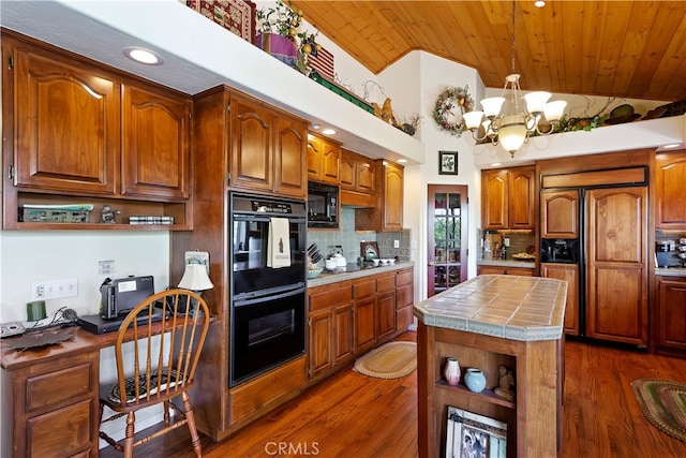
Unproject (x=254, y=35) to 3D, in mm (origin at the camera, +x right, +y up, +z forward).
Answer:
(-622, 1357, 2369)

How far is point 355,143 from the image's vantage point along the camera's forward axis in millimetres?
3580

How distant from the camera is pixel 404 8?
3.46 metres

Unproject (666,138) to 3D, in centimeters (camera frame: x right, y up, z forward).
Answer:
(340, 95, 354)

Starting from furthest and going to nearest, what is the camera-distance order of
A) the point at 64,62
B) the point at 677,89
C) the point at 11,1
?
the point at 677,89 > the point at 64,62 > the point at 11,1

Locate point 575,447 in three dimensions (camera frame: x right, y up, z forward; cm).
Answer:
(147, -138, 213)

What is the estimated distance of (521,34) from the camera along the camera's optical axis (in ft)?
11.1

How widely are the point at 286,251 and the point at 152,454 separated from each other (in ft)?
4.95

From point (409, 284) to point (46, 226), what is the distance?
3.73 meters

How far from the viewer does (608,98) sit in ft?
14.7

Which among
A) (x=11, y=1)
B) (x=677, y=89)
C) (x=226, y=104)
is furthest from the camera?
(x=677, y=89)

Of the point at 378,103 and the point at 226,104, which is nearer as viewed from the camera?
the point at 226,104

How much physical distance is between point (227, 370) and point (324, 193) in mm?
1842

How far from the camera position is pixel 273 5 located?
3133 mm

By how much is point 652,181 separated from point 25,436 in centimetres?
545

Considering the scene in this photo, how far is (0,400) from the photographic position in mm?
1633

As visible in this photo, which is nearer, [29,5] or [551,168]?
[29,5]

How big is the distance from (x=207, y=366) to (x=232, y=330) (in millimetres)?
304

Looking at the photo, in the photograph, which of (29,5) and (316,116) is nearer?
(29,5)

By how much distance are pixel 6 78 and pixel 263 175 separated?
4.47 ft

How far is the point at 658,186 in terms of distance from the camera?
3.84 metres

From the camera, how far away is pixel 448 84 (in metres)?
4.59

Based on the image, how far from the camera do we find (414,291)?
4574 mm
